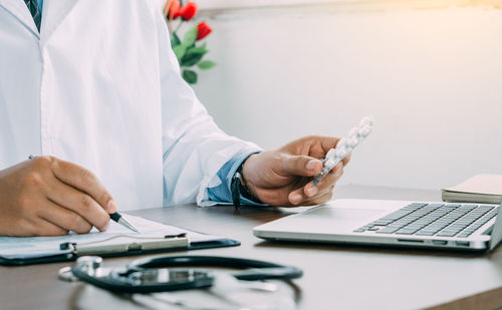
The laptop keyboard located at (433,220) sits 124.5 centimeters from the camera.
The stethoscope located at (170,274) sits 97.1 centimeters from the camera.
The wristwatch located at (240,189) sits 154.9 centimeters from the camera.
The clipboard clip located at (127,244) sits 112.3 centimeters from the camera.
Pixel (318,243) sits 118.6 centimeters from the camera.
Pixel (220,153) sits 165.0 centimeters from the camera.
